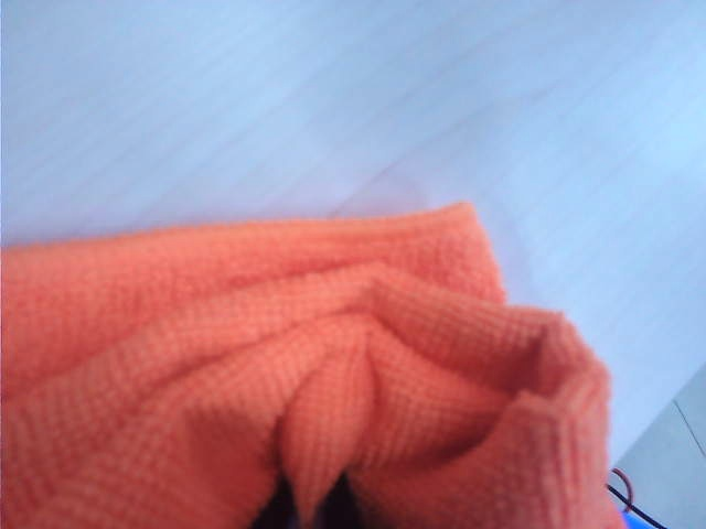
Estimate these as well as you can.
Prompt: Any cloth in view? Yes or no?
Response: yes

